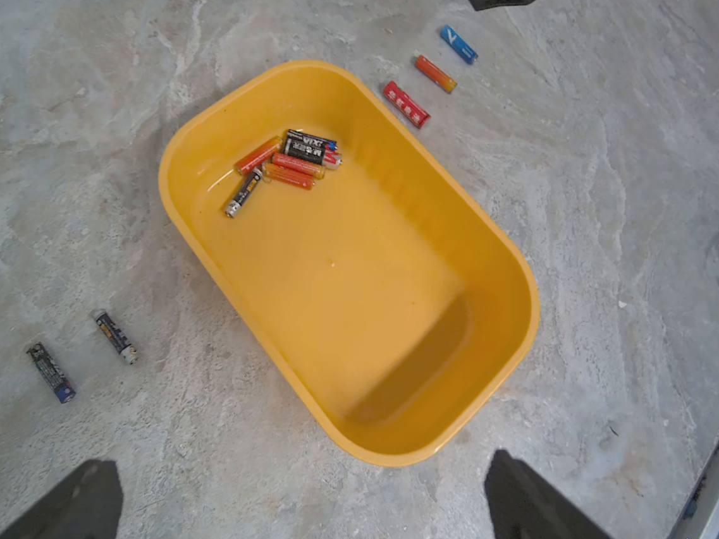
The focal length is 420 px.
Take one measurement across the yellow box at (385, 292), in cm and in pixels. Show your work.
Physical size: about 24.2 cm
Opposite edges: (234, 91), (475, 412)
Size in pixels = sqrt((475 - 234)^2 + (412 - 91)^2) = 401 px
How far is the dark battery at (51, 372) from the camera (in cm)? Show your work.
Physical size: about 4.3 cm
Opposite edges: (33, 345), (70, 400)
Size in pixels = sqrt((70 - 33)^2 + (400 - 345)^2) = 66 px
Distance from the camera = focal length * physical size / size in pixels = 420 * 4.3 / 66 = 27.4 cm
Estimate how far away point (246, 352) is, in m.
0.30
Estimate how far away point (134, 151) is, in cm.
34.2
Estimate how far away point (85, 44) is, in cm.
37.0
